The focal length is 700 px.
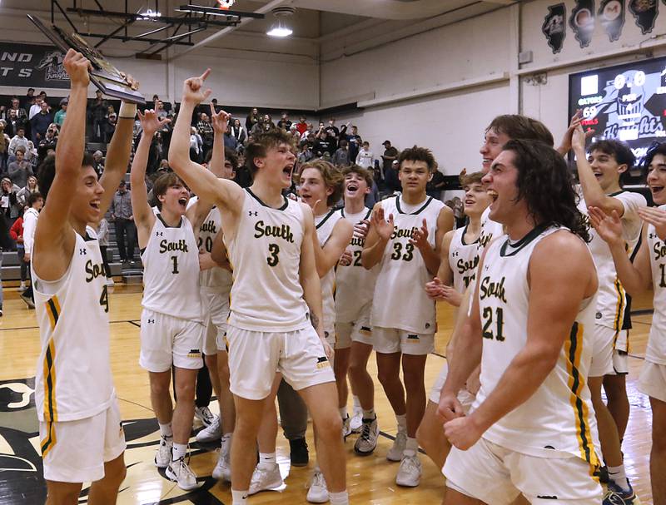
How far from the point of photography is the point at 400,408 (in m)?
5.47

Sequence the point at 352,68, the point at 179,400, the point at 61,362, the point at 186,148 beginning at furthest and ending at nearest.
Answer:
the point at 352,68 → the point at 179,400 → the point at 186,148 → the point at 61,362

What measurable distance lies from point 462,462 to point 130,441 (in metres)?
3.72

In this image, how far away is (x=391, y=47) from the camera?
82.6ft

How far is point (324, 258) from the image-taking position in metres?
4.80

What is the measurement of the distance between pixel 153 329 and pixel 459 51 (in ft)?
62.5

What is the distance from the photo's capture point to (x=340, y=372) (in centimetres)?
583

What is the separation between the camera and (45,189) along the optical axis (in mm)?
3451

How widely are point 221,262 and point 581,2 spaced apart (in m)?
15.8

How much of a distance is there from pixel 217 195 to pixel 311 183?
133 centimetres

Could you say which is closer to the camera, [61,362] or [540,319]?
[540,319]

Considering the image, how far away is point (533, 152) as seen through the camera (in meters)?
2.75

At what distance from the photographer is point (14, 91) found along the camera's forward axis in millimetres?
24016

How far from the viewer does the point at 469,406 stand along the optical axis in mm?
3965

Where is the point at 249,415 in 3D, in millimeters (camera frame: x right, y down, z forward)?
(-487, 950, 4082)

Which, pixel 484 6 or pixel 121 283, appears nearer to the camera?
pixel 121 283

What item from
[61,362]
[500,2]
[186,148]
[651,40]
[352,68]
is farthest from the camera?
[352,68]

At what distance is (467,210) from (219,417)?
2.73m

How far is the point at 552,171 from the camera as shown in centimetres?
272

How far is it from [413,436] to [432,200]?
1815mm

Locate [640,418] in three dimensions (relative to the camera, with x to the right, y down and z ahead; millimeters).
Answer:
(2862, 1549, 6527)

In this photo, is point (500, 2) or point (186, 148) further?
point (500, 2)

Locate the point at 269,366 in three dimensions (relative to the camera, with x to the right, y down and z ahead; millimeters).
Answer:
(-370, 662, 4070)
